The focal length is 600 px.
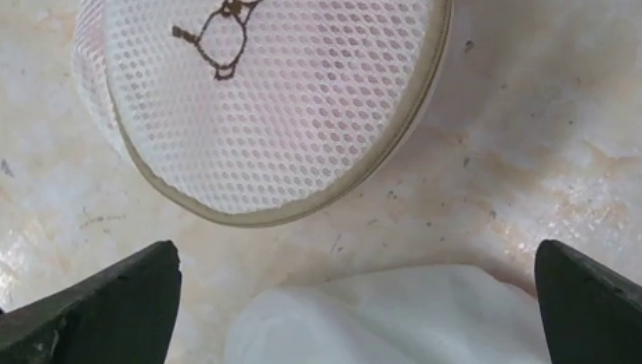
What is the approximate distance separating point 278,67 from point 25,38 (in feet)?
0.671

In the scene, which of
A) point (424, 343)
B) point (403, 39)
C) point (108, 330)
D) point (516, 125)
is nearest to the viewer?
point (108, 330)

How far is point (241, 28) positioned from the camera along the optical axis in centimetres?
23.4

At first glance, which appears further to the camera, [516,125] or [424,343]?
[516,125]

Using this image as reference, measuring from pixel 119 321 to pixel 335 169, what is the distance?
0.390 ft

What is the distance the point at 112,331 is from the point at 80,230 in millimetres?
276

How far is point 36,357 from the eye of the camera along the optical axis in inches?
3.46

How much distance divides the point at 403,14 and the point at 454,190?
118 mm

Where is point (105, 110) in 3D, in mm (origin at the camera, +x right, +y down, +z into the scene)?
(-111, -37, 320)

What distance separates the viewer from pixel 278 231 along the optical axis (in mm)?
330

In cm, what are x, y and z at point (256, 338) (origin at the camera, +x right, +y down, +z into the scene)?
(-3.0, 7.6, 29.5)

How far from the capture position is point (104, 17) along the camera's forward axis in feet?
0.897

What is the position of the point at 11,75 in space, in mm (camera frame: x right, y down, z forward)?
(-180, -62, 363)

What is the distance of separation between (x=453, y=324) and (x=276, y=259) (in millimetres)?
113

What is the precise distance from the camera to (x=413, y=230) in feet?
1.010

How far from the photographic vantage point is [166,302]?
0.464ft

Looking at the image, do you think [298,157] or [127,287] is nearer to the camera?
[127,287]

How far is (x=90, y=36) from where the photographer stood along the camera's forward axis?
30.8 cm

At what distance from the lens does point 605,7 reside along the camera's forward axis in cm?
26.3

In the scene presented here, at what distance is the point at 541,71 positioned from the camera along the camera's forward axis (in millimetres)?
276

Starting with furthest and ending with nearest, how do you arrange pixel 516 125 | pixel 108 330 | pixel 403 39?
pixel 516 125 > pixel 403 39 > pixel 108 330

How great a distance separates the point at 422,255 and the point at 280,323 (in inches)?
3.20

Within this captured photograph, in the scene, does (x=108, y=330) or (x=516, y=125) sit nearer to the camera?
(x=108, y=330)
